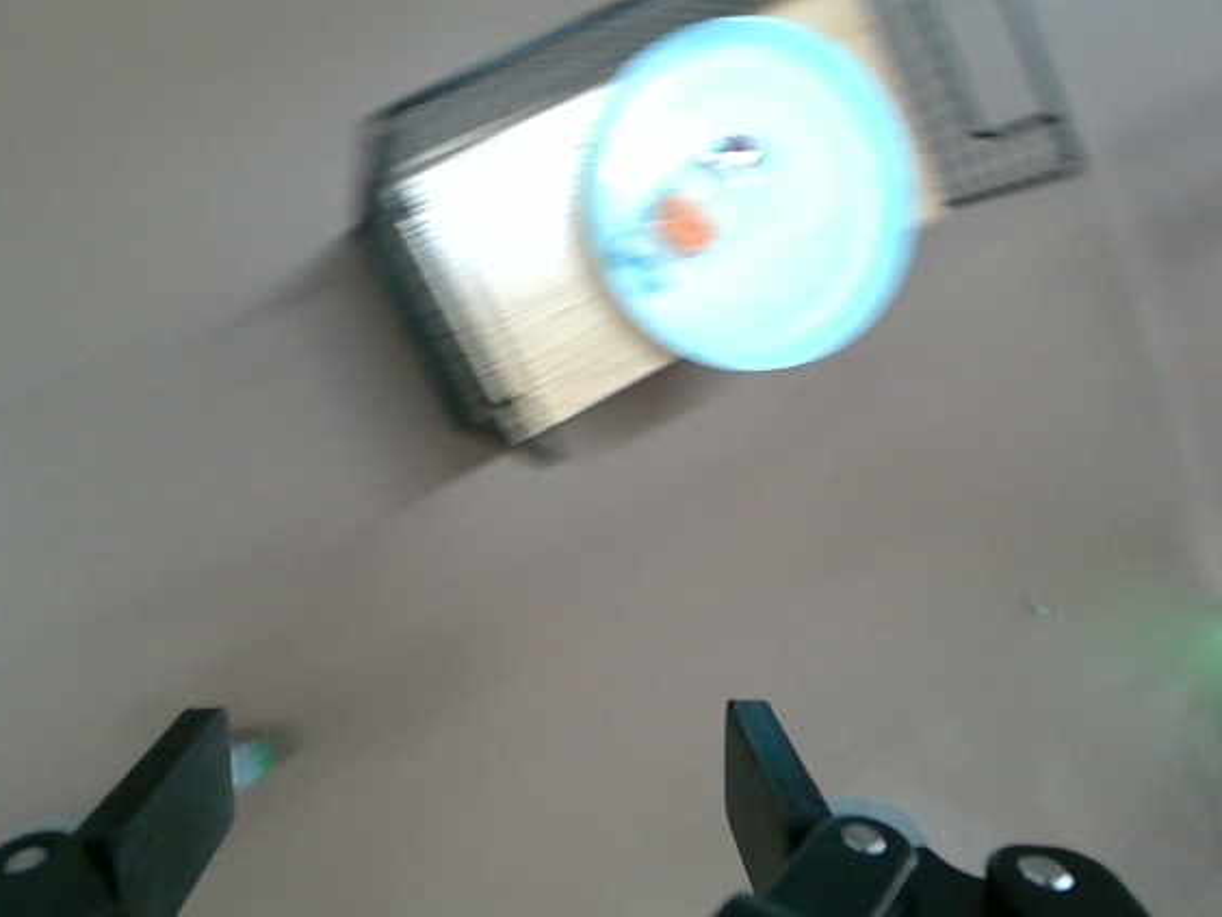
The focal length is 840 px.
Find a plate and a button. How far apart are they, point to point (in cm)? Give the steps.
Plate: pixel (789, 243), depth ~ 45.2 cm
Button: pixel (685, 224), depth ~ 43.2 cm
Difference in the image plane ~ 6.0 cm
Depth difference = 45.2 - 43.2 = 2.0 cm
Total distance = sqrt(difference in the image plane**2 + depth difference**2) = sqrt(6.0**2 + 2.0**2) = 6.3 cm
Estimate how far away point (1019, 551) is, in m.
0.70
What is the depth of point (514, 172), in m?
0.42
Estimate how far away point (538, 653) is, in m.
0.61
